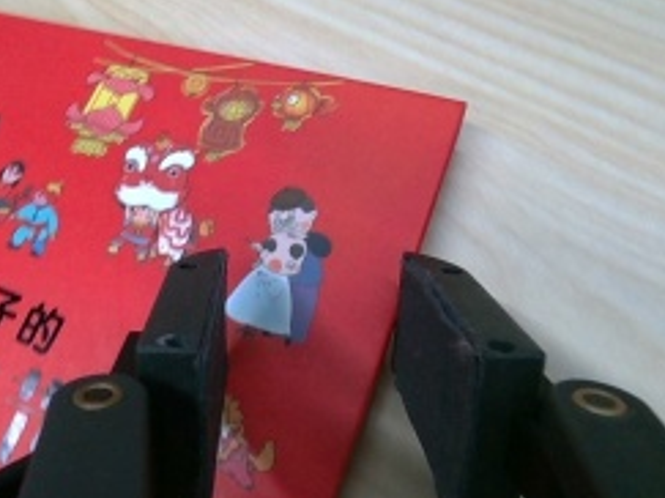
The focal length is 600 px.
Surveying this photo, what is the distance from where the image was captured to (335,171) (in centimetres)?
10.3

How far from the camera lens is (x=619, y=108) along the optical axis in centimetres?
13.4

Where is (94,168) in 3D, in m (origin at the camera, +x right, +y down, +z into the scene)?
(-0.048, -0.016, 0.115)

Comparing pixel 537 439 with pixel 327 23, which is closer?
pixel 537 439

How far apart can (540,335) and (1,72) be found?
13.4cm

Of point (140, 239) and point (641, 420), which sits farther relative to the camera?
point (140, 239)

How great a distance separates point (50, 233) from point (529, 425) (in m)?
0.09

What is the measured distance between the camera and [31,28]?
0.14m

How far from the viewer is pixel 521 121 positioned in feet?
0.44

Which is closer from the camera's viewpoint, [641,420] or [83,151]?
[641,420]

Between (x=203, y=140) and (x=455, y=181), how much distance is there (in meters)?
0.05

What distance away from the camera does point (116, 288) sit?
3.93 inches

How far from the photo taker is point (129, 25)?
15.5cm

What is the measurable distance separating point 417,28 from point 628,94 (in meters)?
0.05

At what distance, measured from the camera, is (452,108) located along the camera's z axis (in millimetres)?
106

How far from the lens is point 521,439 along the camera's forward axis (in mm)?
70

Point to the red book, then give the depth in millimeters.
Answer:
[17, 266], 106 millimeters

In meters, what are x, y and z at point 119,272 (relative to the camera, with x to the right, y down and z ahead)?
(-0.038, 0.004, 0.102)
